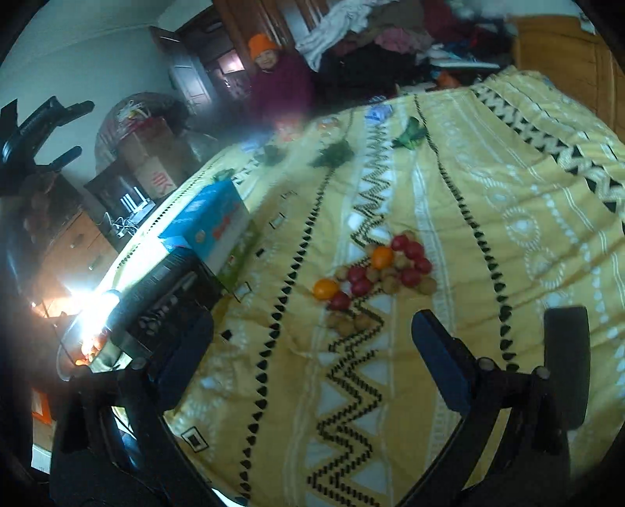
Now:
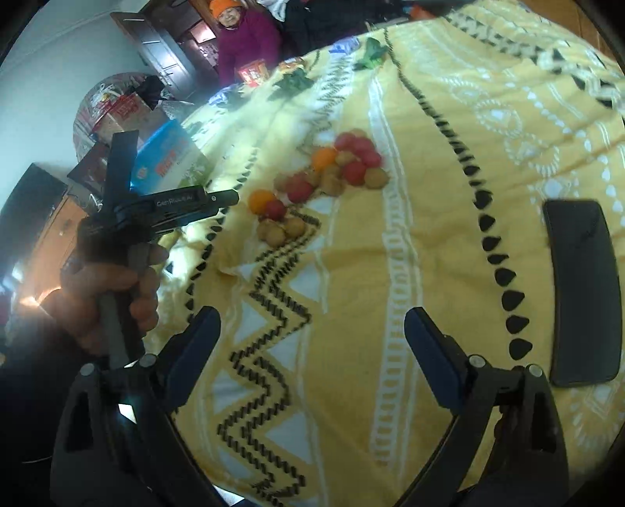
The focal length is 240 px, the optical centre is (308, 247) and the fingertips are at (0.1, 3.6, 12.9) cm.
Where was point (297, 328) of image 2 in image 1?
[372, 405]
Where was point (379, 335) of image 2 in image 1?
[432, 409]
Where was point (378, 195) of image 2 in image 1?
[429, 301]
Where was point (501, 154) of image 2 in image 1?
[521, 269]
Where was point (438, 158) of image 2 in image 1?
[476, 273]
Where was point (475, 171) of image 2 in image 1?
[502, 288]
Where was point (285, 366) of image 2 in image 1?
[368, 432]
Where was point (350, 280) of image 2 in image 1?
[412, 371]
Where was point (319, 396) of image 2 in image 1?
[394, 450]
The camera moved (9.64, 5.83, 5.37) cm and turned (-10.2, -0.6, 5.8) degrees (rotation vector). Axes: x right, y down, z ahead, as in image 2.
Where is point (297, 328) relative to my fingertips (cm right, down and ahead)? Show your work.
Match in image 1: (372, 405)
Lens distortion: too large to triangulate
Depth by eye ~ 18.8 cm
Right of the camera ~ -0.9 cm
Down from the camera ~ 6.6 cm
Offset = (right, down, depth) - fingertips = (-0.9, 6.6, 18.8) - (0.1, 3.6, 12.9) = (-1.0, 3.0, 5.9) cm
Between the fingers? no
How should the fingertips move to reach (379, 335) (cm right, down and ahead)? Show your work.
Match in image 1: (432, 409)
Lens distortion: too large to triangulate
Depth by eye ~ 15.8 cm
Right of the camera ~ 5.1 cm
Down from the camera ~ 6.3 cm
Offset = (right, down, depth) - fingertips = (5.1, 6.3, 15.8) - (0.1, 3.6, 12.9) = (5.0, 2.7, 2.9) cm
Between the fingers? no
